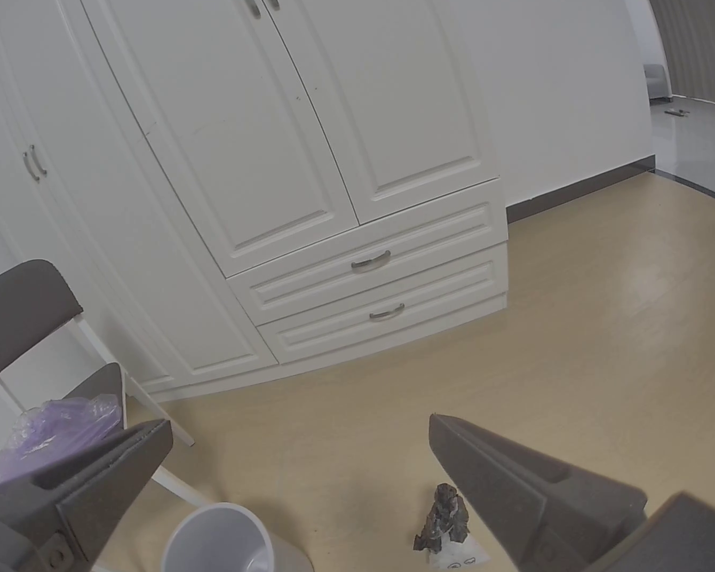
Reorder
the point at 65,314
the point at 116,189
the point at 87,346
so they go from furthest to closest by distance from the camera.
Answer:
the point at 87,346 > the point at 116,189 > the point at 65,314

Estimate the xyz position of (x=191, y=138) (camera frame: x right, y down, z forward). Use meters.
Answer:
(-0.374, -0.354, 0.526)

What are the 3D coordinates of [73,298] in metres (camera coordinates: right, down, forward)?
(-0.712, 0.033, 0.473)

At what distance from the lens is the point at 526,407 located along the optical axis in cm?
62.5

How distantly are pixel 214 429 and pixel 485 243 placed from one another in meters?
1.054

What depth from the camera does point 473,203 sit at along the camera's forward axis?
0.707 meters

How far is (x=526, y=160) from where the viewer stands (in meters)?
1.227

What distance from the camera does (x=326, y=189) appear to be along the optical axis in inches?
25.45

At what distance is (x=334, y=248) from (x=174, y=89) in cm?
56.1

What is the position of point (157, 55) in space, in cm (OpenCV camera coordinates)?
(-42.6, -54.1, 40.7)

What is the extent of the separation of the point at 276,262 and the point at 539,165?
1369 mm

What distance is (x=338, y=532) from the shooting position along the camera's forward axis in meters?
0.492

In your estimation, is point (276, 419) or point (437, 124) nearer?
point (437, 124)

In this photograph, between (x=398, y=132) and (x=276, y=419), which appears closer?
(x=398, y=132)

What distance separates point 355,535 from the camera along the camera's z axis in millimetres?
480

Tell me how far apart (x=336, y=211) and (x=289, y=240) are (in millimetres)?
144

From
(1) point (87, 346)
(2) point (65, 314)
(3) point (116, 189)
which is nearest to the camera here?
(2) point (65, 314)

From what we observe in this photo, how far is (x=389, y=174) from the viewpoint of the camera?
651mm

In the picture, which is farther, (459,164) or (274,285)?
(274,285)

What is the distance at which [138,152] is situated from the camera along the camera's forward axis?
1.667ft

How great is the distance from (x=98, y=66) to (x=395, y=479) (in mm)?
1243

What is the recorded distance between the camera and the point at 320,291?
2.548ft

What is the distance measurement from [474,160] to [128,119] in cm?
86.9
